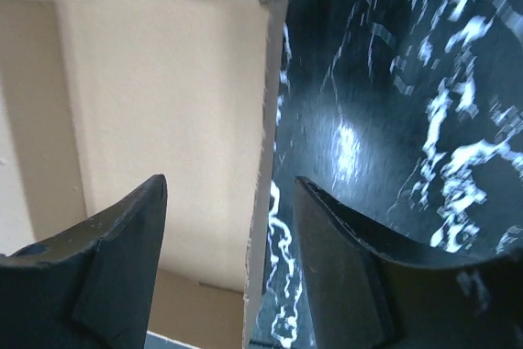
What is the depth gap between the gripper fingertips and the box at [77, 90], along the approach direction only? I need it in cm. Format: JSON
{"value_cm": 14.2}
Need to know: does aligning with the box require a leftward move of the jaws? Format: JSON
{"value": true}
